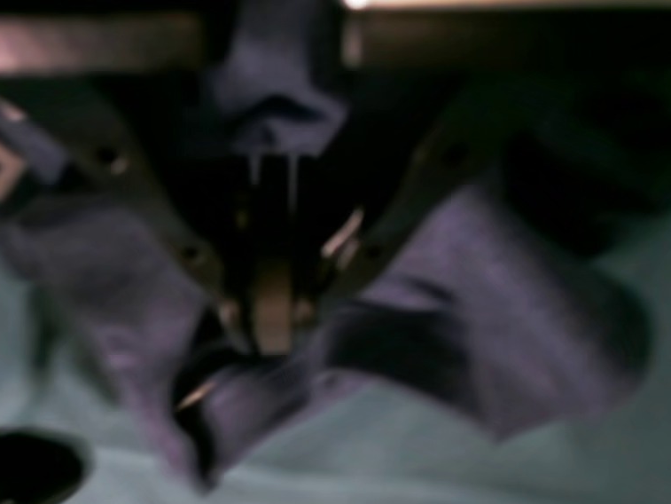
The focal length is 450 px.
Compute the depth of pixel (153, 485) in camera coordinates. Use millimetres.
240 mm from the camera.

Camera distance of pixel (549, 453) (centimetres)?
18.6 cm.

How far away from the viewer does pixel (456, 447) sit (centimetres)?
19.5 cm.

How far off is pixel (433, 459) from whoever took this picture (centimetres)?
Roughly 19.8 cm.

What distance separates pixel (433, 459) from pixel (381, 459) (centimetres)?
I'd say 2.1 cm.

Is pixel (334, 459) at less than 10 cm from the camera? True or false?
False

